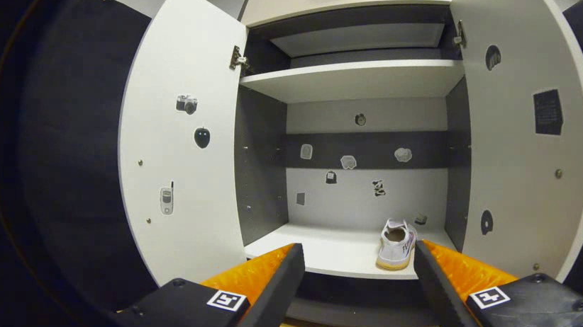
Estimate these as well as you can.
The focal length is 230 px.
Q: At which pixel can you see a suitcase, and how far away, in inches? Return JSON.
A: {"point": null, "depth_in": null}
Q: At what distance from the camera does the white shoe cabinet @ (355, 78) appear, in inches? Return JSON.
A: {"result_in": 17.2}
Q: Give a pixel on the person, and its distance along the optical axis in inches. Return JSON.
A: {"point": null, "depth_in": null}
